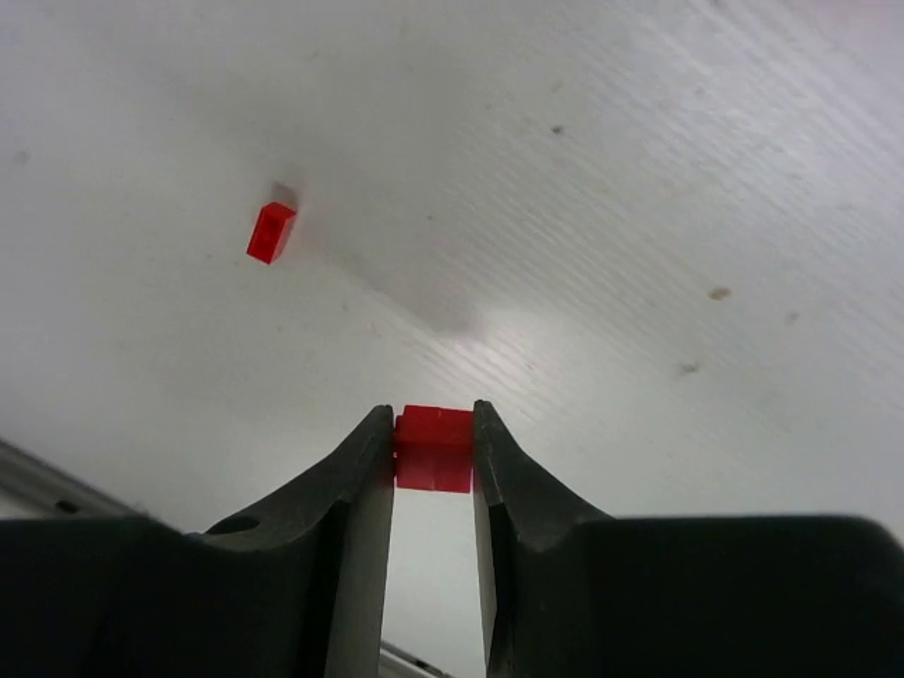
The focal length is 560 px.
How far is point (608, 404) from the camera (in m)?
0.19
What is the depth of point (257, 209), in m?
0.17
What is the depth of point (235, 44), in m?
0.15
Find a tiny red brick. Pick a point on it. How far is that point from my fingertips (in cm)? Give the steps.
Where the fingertips would meet: pixel (435, 415), depth ≈ 14.9 cm
Tiny red brick: pixel (434, 437), depth ≈ 14.8 cm
Ahead = object depth − fingertip depth = 14.8 − 14.9 = -0.1 cm
Right of the fingertips ≈ 0.0 cm
Down from the fingertips ≈ 0.6 cm
Distance = √(ahead² + right² + down²) = √((-0.1)² + 0.0² + 0.6²) = 0.6 cm
